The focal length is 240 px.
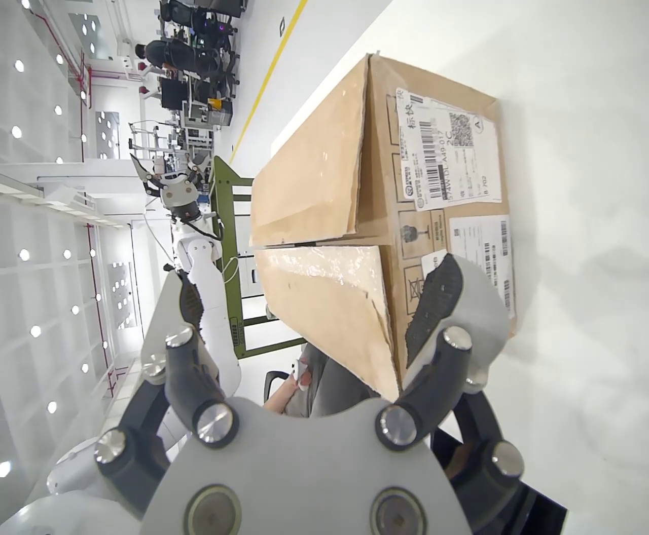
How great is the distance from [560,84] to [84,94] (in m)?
7.887

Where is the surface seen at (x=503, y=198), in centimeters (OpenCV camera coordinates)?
(18.1, -5.6, 21.9)

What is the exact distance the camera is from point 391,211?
15.7 cm

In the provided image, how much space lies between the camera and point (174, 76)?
11.824ft

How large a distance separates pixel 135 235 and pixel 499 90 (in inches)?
293.58

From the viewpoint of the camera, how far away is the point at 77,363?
16.508 feet

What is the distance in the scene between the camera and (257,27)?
2.625 metres

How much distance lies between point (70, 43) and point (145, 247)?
15.074ft

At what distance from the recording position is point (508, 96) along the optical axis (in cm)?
20.7

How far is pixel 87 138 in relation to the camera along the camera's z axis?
5.064 meters

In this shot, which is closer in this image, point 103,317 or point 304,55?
point 304,55

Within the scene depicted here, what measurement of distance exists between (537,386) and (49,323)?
7.128 metres

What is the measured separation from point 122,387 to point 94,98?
682.3 cm

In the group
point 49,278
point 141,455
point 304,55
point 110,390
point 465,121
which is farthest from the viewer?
point 110,390

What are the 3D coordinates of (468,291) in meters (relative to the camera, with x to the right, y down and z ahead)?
(0.052, 0.011, 0.079)

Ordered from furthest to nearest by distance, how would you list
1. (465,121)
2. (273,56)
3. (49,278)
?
(49,278) → (273,56) → (465,121)

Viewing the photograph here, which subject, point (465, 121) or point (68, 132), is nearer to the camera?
point (465, 121)

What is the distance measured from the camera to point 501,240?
0.217 metres

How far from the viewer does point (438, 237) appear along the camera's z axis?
178mm

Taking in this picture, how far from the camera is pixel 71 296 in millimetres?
5284

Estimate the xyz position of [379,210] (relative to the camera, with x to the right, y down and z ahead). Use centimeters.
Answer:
(4.3, -3.1, 15.9)

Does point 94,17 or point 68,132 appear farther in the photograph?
point 68,132

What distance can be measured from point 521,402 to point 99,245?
8100 millimetres
